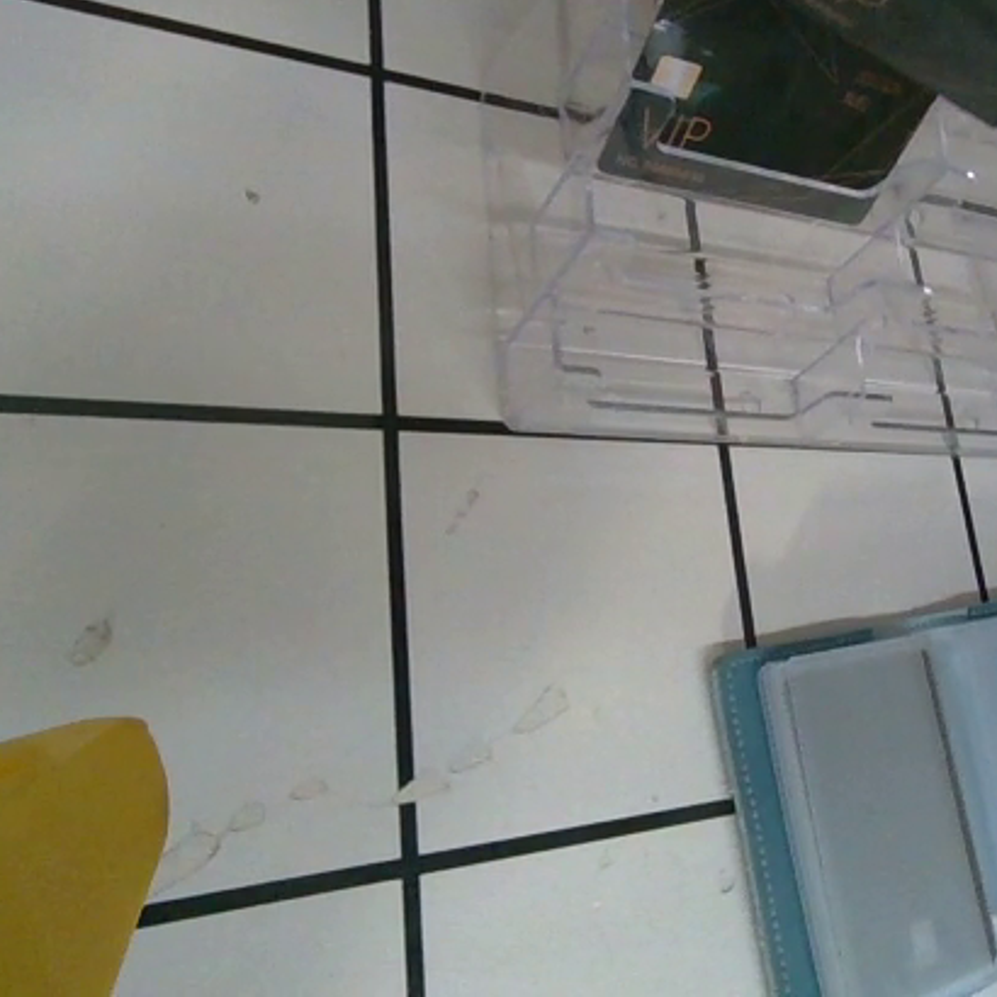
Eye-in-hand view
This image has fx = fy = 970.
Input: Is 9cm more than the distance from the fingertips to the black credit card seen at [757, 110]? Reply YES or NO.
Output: NO
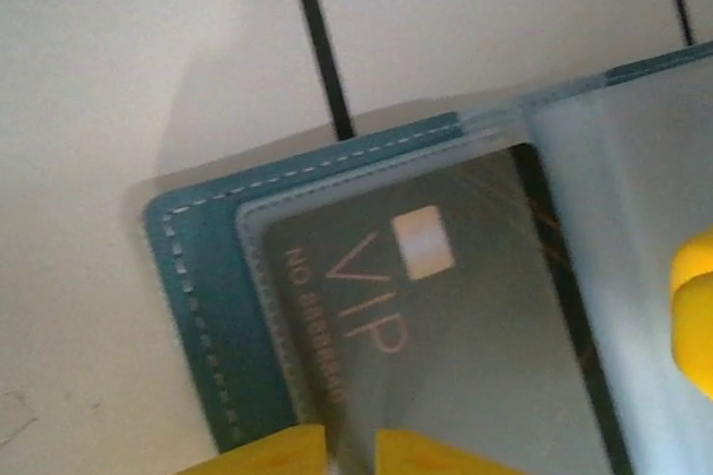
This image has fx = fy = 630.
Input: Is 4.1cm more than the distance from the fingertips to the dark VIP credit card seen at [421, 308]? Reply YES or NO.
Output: YES
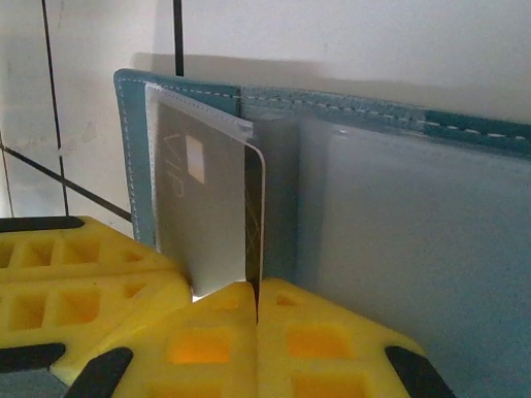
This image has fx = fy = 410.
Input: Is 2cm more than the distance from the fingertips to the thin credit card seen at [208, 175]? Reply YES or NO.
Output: NO
